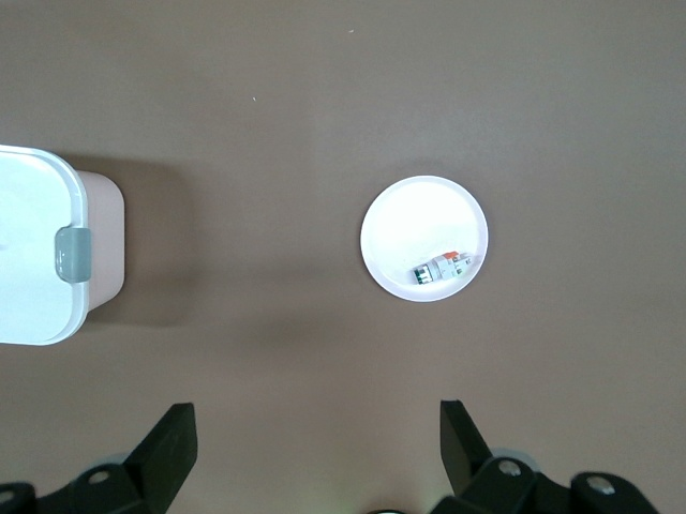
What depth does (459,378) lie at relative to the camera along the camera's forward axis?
2.130 ft

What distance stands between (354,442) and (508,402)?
0.255 metres

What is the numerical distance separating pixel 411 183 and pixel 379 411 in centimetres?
36.2

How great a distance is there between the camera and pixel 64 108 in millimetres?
611

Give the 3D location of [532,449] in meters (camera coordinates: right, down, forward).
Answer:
(0.300, 0.307, 0.663)

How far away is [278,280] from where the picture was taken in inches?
25.10

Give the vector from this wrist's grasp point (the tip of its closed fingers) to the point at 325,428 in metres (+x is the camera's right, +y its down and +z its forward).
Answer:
(-0.022, 0.217, 0.508)

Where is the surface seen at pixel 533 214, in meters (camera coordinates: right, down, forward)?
(0.275, -0.065, 0.607)

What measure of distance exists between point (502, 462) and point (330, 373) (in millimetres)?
567

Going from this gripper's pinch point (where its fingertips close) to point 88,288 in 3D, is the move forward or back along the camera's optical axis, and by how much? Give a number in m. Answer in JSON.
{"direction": "forward", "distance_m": 0.341}

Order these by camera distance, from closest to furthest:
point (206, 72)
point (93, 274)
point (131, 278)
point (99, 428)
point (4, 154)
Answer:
point (4, 154), point (93, 274), point (206, 72), point (131, 278), point (99, 428)

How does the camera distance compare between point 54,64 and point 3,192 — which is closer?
point 3,192

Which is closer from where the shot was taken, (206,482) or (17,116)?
(17,116)

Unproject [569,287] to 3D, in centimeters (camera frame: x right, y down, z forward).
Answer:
(33.7, 4.3, 62.1)

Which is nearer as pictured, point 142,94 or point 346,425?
point 142,94

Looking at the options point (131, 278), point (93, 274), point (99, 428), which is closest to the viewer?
point (93, 274)

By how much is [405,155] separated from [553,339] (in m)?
0.361

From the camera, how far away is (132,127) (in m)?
0.611

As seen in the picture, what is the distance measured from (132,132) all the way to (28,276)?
0.250 metres

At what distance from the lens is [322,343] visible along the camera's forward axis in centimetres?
64.9

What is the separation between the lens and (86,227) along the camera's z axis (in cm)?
48.9

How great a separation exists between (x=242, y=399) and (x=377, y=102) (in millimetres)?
506

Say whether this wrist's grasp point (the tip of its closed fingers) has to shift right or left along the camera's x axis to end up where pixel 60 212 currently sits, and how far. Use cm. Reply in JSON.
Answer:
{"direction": "left", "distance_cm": 32.0}

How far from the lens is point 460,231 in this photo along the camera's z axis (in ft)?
1.996

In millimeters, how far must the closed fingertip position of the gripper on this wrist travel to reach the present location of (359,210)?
473

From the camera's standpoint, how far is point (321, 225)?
62.2cm

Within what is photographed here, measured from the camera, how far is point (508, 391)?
0.649 m
